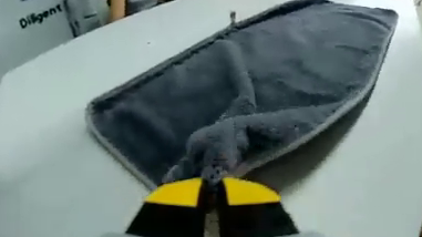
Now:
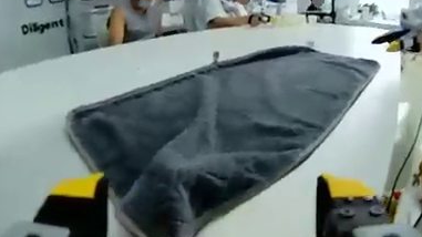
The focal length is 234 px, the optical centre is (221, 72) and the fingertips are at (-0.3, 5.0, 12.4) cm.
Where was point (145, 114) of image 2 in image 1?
[173, 94]
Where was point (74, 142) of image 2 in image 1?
[101, 141]
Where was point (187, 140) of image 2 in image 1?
[229, 116]
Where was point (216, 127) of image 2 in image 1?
[256, 96]
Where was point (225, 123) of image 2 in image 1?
[263, 94]
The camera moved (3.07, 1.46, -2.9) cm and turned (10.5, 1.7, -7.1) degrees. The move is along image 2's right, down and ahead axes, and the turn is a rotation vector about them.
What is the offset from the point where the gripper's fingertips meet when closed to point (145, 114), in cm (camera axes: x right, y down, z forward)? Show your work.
In image 1: (173, 94)
Lens distortion: too large to triangulate
Depth: about 32.7 cm
Right of the camera: about -11.1 cm
Down from the camera: about 6.2 cm
From the fingertips = (right, down, depth) - fingertips = (-11.1, 6.2, 32.7) - (-0.3, 5.0, 12.4) = (-10.8, 1.2, 20.3) cm
Would closing now pinch that exact spot? no
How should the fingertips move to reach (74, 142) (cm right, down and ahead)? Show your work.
In image 1: (101, 141)
Lens distortion: too large to triangulate
Depth: about 25.0 cm
Right of the camera: about -19.0 cm
Down from the camera: about 9.0 cm
From the fingertips = (right, down, depth) - fingertips = (-19.0, 9.0, 25.0) - (-0.3, 5.0, 12.4) = (-18.7, 4.0, 12.6) cm
Would closing now pinch that exact spot? no
